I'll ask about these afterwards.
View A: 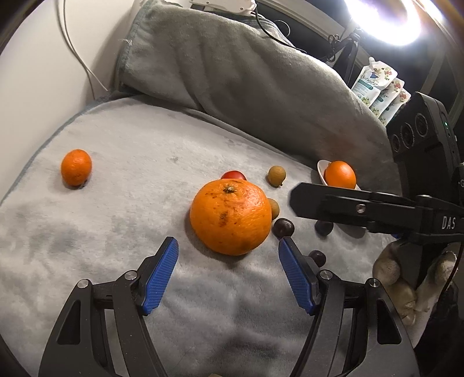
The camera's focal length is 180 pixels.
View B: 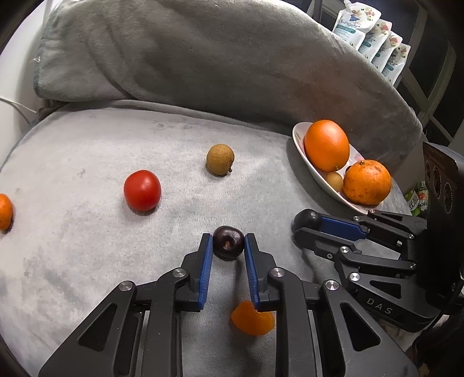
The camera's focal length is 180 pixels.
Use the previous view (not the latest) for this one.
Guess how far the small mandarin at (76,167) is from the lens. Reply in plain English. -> Judging by eye, the small mandarin at (76,167) is 121 mm from the camera.
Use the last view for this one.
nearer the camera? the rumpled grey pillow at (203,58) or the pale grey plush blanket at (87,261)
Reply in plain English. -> Between the rumpled grey pillow at (203,58) and the pale grey plush blanket at (87,261), the one closer to the camera is the pale grey plush blanket.
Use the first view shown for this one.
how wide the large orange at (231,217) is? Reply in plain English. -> The span of the large orange at (231,217) from edge to edge is 70 mm.
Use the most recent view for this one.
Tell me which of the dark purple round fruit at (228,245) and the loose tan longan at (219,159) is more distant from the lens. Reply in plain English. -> Looking at the dark purple round fruit at (228,245) and the loose tan longan at (219,159), the one further back is the loose tan longan.
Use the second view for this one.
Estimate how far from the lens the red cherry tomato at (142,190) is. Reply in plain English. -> The z-distance from the camera to the red cherry tomato at (142,190) is 122 mm.
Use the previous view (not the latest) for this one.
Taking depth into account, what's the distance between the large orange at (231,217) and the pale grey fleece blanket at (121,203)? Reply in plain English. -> The segment joining the large orange at (231,217) and the pale grey fleece blanket at (121,203) has a length of 102 mm.
